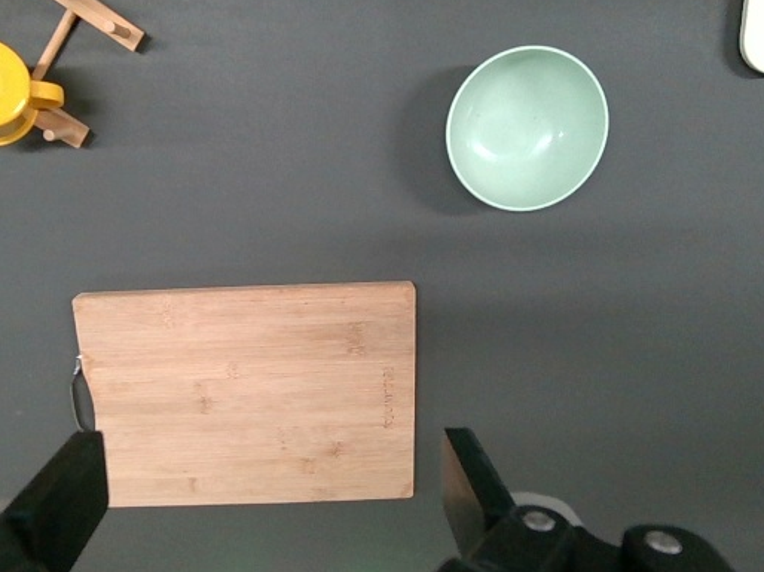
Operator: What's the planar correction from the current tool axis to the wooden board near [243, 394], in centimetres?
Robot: left by 6.0 cm, down by 12.1 cm
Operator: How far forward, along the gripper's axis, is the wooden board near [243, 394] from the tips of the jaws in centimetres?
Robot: 40.7 cm
